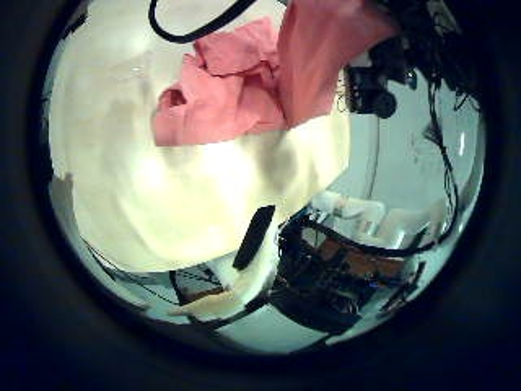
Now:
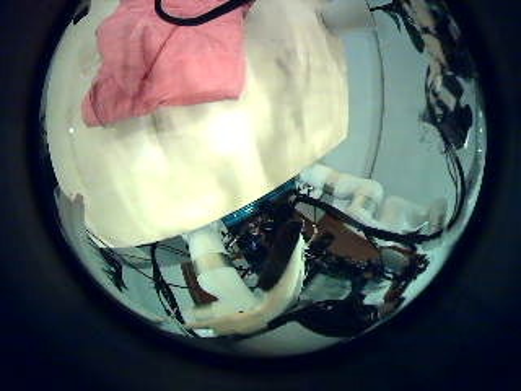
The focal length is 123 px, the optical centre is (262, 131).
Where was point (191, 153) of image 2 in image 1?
[235, 186]
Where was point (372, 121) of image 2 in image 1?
[369, 148]
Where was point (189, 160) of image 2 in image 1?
[233, 192]
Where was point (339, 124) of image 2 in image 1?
[342, 154]
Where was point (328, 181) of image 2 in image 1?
[336, 205]
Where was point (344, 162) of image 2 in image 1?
[343, 187]
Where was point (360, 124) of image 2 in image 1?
[358, 152]
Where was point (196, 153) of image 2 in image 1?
[239, 186]
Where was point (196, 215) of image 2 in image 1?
[228, 242]
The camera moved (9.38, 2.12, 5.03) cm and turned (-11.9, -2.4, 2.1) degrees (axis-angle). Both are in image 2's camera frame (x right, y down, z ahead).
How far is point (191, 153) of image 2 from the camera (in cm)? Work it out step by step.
In image 1: (235, 186)
Lens distortion: too large to triangulate
Depth by eye ≈ 21.5 cm
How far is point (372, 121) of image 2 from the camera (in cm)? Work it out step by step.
In image 1: (369, 148)
Lens distortion: too large to triangulate
Depth by eye ≈ 80.6 cm
